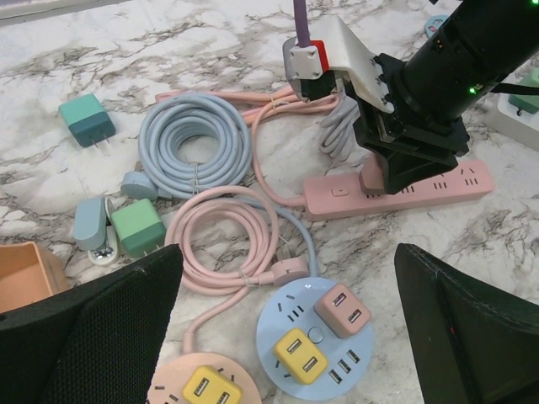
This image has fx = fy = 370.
To swap the places of the teal plug at (83,114) and the round blue socket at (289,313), which way in the image must the round blue socket move, right or left?

left

If the teal plug at (83,114) swapped spots with whatever lies at the centre of the frame, would the teal plug at (83,114) head right or left?

right

